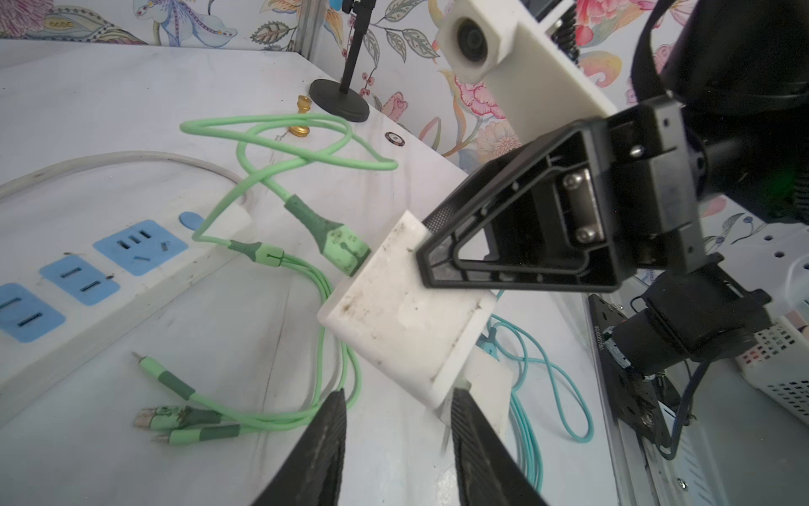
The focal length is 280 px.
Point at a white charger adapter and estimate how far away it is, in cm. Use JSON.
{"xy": [394, 302], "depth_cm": 10.2}
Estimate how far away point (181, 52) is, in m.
0.40
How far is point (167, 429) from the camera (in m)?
0.15
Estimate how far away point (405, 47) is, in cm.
60.6
